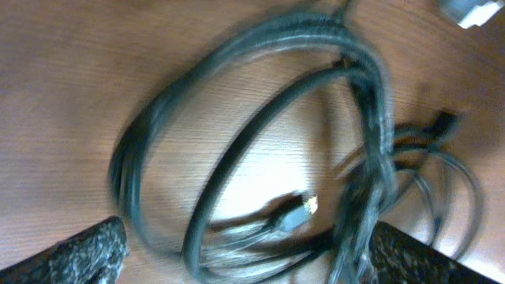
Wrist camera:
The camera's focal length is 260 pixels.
> Give the depth of the small connector at (292,214) relative to the camera. Report lengths in mm. No need to be exact.
About 156 mm.
> Tell me the actual length of the small connector at (292,214). Report lengths in mm. No need to be exact.
around 33 mm
